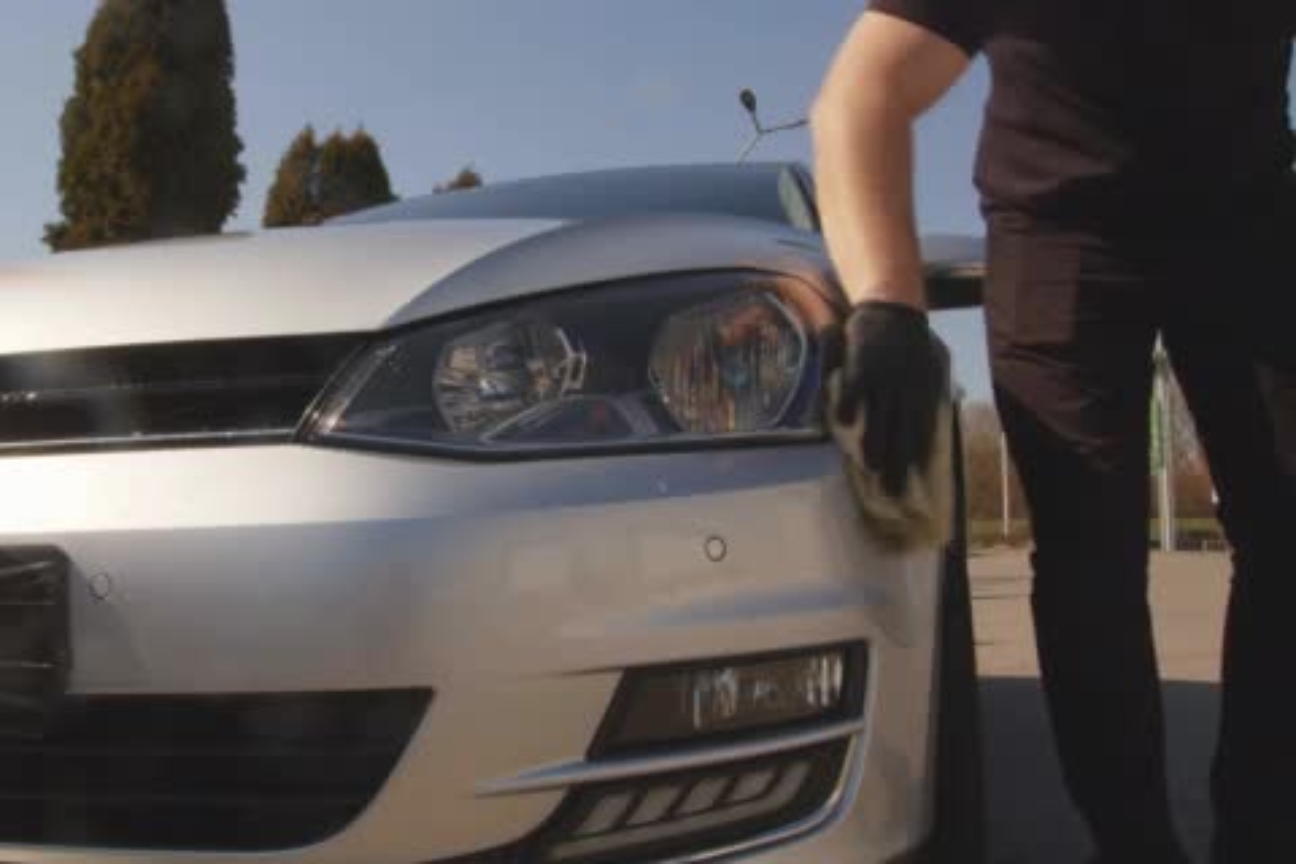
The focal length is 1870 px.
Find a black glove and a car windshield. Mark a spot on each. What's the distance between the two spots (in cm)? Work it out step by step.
Black glove: at (892, 387), depth: about 188.2 cm
Car windshield: at (622, 198), depth: about 331.0 cm
Offset in the image plane: about 40.2 cm
Depth offset = 331.0 - 188.2 = 142.8 cm
Distance = sqrt(offset in the image plane^2 + depth offset^2) = sqrt(40.2^2 + 142.8^2) = 148.4 cm
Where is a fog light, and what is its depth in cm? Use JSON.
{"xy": [738, 697], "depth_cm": 188.1}
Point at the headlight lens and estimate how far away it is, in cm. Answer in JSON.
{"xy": [595, 371], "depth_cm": 194.9}
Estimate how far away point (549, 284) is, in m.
2.008
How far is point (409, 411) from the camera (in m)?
1.916
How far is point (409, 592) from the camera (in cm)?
179.2
